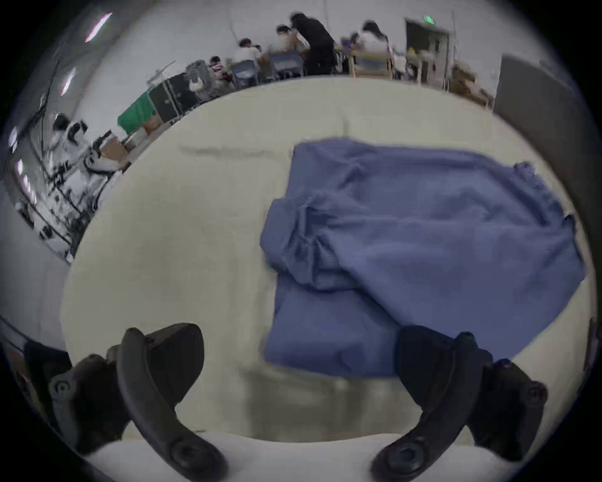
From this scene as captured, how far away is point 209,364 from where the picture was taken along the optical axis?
0.324ft

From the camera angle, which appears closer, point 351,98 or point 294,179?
point 294,179

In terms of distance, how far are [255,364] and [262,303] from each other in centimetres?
4.3

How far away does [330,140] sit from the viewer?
0.671 feet

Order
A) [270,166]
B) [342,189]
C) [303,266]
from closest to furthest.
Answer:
[303,266] → [342,189] → [270,166]

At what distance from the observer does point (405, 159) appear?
169 millimetres

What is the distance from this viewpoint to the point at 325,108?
0.30 meters

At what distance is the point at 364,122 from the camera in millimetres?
246

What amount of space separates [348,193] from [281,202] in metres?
0.06

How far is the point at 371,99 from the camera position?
1.086 feet

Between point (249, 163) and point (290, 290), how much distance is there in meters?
0.17

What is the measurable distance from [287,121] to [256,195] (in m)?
0.20

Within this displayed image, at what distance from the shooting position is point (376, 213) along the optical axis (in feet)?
0.48

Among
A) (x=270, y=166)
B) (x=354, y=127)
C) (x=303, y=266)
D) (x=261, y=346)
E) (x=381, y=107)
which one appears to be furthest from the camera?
(x=381, y=107)

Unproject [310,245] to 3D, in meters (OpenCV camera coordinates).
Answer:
(0.007, 0.003, 0.136)

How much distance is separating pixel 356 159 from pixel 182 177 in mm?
256

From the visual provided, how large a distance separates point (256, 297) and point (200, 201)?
141 mm

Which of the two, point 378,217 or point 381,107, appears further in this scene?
point 381,107

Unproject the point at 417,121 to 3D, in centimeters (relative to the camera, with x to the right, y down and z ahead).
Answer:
(22.9, -23.6, 25.0)

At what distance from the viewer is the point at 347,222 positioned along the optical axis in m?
0.14

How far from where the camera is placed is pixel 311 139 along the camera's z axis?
0.743 ft

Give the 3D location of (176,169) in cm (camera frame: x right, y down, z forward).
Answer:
(-22.5, -13.0, 25.3)

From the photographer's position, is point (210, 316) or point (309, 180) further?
point (309, 180)
